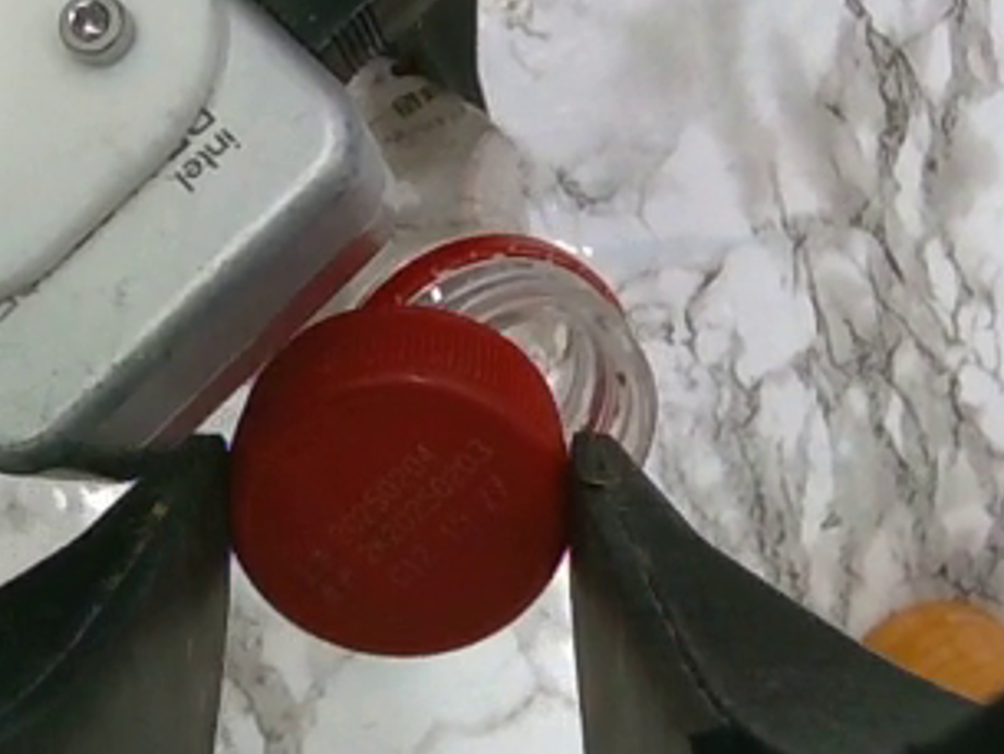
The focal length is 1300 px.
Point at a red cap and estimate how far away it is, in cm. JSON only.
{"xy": [399, 495], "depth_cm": 13.7}
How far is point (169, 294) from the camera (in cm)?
10.0
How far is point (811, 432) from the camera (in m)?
0.414
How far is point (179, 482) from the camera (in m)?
0.124
